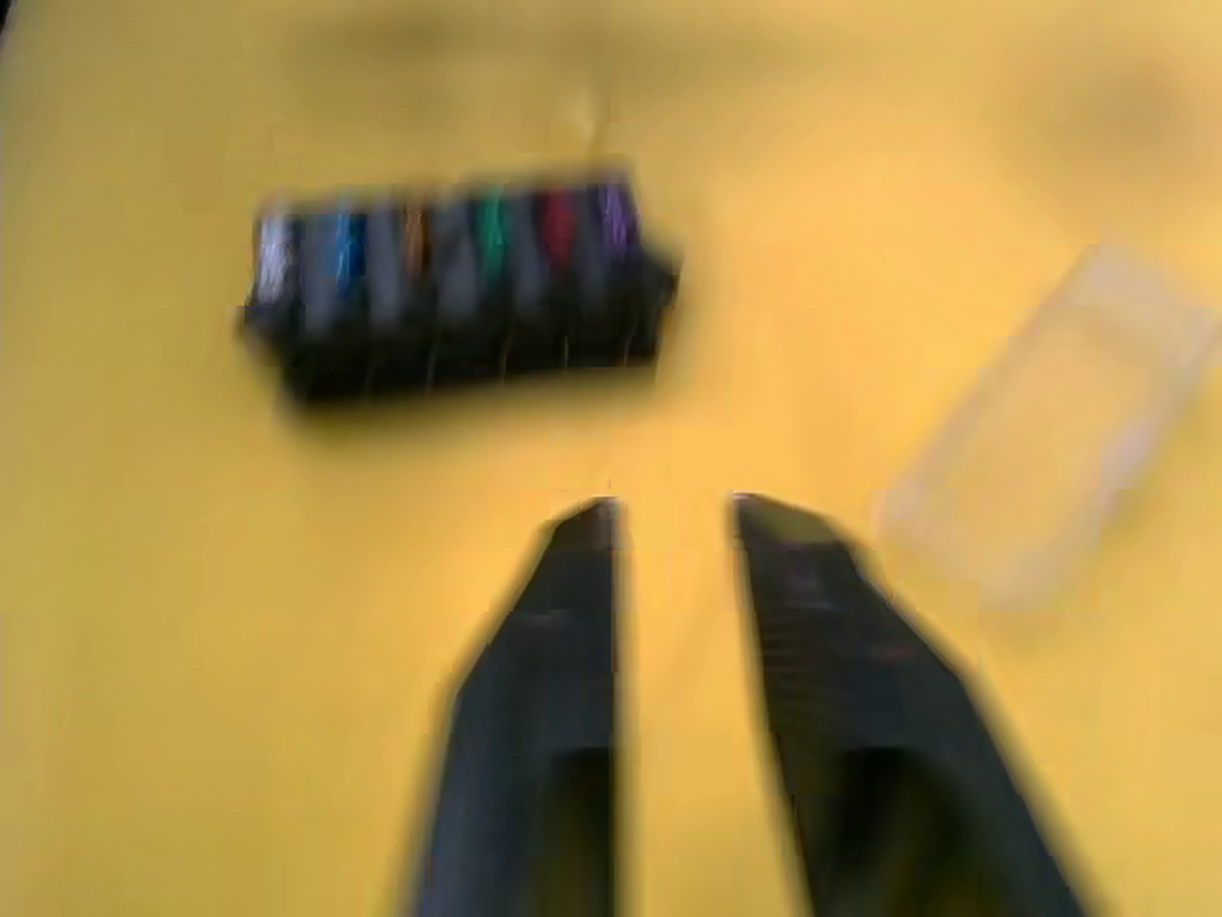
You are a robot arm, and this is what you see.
Query: Tell me how long the black fuse box at (413,291) is, end to end. Tell me briefly.
Result: close to 109 mm
Query: How wide is the black fuse box at (413,291), for grasping purposes? Tell me briefly.
Result: The black fuse box at (413,291): about 50 mm.
Query: Estimate the camera's range to the black fuse box at (413,291). Answer in a sentence.
Result: The camera is 188 mm from the black fuse box at (413,291).
